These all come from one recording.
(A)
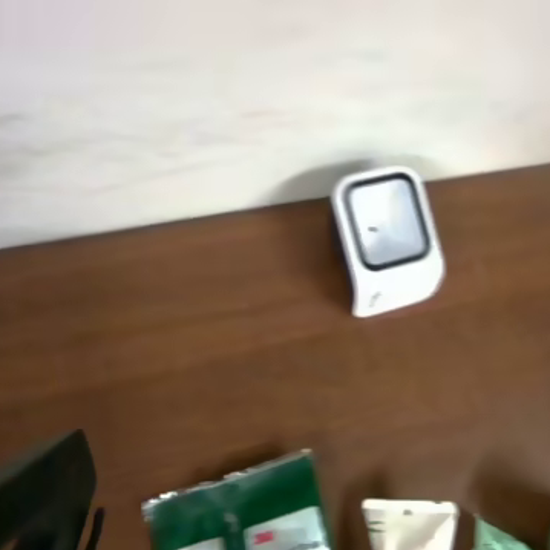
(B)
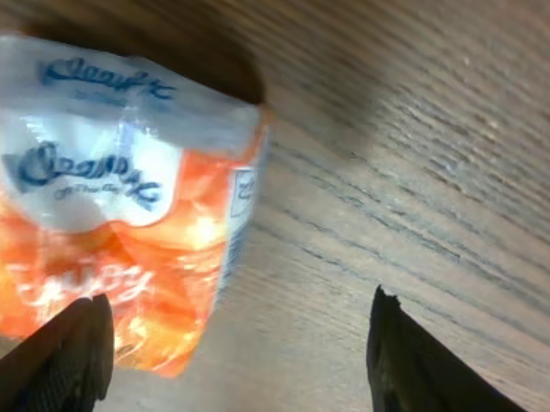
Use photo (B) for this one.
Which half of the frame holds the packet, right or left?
left
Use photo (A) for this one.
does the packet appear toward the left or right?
right
